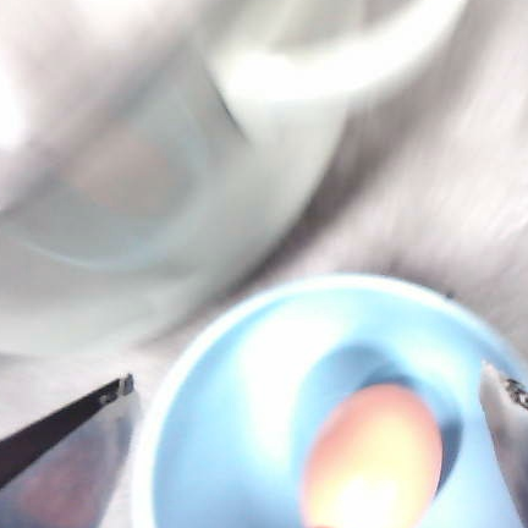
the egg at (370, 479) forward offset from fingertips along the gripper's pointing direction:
1.8 centimeters
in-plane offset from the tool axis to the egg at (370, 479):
Right 1.7 centimeters and down 4.3 centimeters
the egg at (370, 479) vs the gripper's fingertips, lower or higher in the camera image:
Lower
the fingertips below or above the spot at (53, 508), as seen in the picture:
Above
